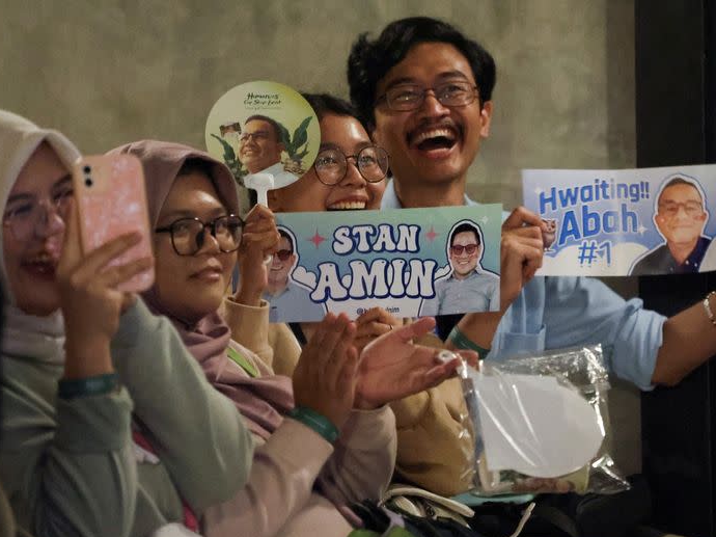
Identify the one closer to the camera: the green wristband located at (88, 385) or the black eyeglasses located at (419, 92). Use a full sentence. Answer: When the green wristband located at (88, 385) and the black eyeglasses located at (419, 92) are compared by distance to the camera, the closer is the green wristband.
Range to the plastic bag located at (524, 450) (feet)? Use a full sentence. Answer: The plastic bag located at (524, 450) is at a depth of 7.0 feet.
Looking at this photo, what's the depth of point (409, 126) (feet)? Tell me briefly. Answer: The depth at point (409, 126) is 7.3 feet.
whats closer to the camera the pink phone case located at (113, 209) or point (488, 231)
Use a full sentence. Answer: The nearer to the camera, of the pink phone case located at (113, 209) and point (488, 231), is the pink phone case located at (113, 209).
